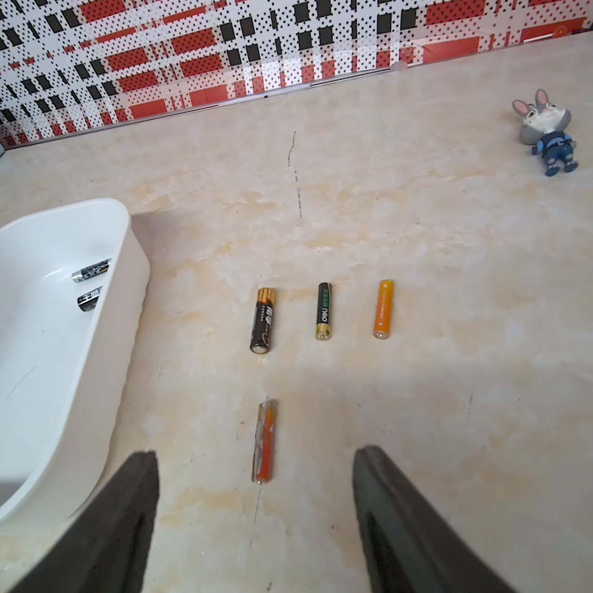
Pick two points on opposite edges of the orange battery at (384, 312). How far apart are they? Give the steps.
True size ≈ 4.4 cm
Edges: (381, 338), (388, 279)
Size in pixels = √((388 − 381)² + (338 − 279)²) = 59 px
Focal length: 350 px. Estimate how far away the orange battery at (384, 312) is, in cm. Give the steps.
Distance from the camera = focal length × true size / size in pixels = 350 × 4.4 / 59 = 26.1 cm
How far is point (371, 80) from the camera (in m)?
0.467
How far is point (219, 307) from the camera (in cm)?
30.3
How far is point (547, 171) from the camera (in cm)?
29.2
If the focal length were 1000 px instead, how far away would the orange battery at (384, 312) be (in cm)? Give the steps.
Distance from the camera = focal length × true size / size in pixels = 1000 × 4.4 / 59 = 74.6 cm
